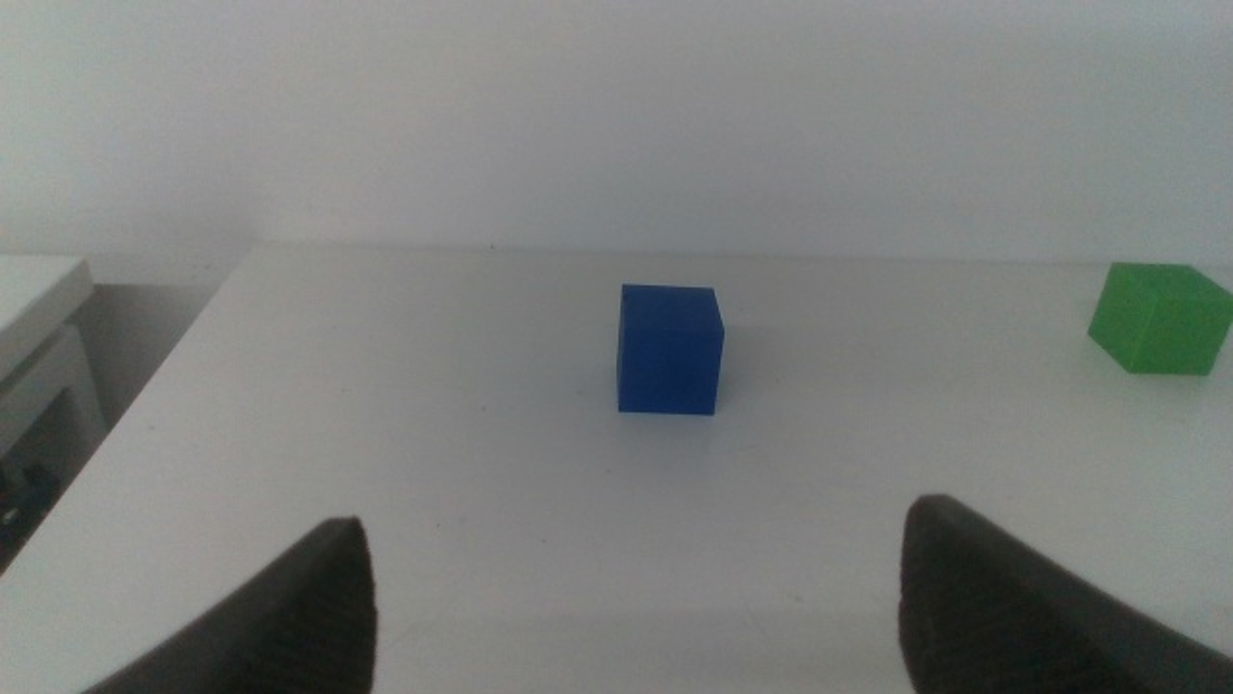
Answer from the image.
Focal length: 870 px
By my estimate, the blue cube seen at 669,344 is 43.8 cm from the camera.
Measured from the camera, the green cube seen at 1162,319 is 50.3 cm away.
A grasp on the blue cube seen at 669,344 requires a jaw opening of about 5.2 cm.
